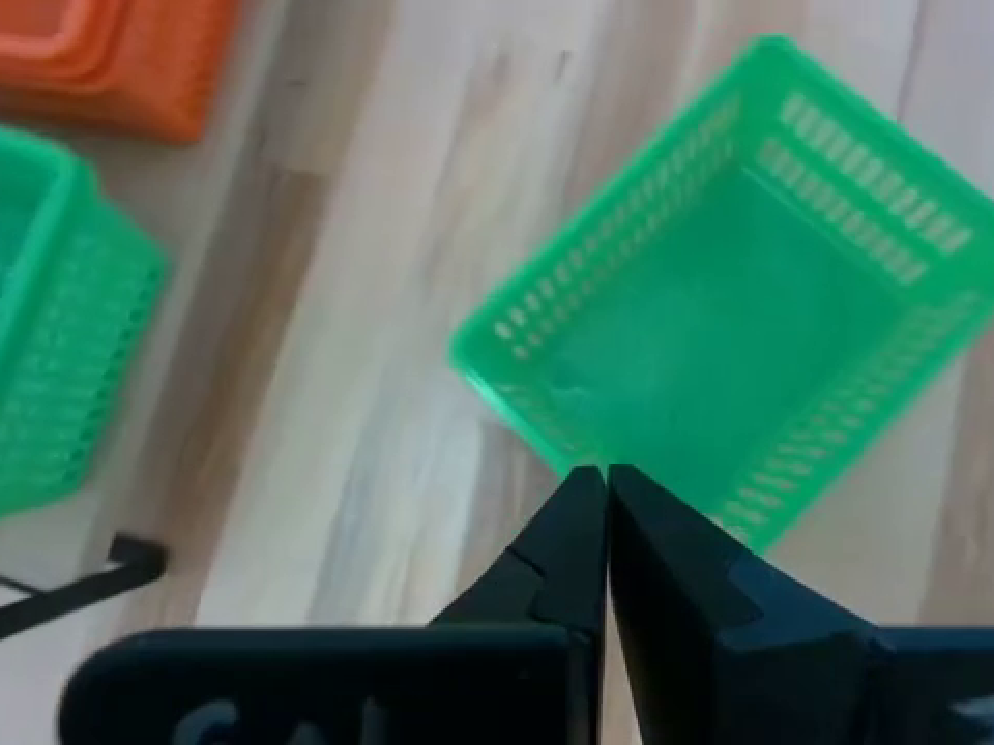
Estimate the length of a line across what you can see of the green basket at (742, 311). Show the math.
Actual size ≈ 11.1 cm
Edges: (618, 176), (877, 435)
Apparent size = √((877 - 618)² + (435 - 176)²) = 366 px
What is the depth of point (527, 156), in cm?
28.4
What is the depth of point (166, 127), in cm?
22.7
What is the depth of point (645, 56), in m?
0.285
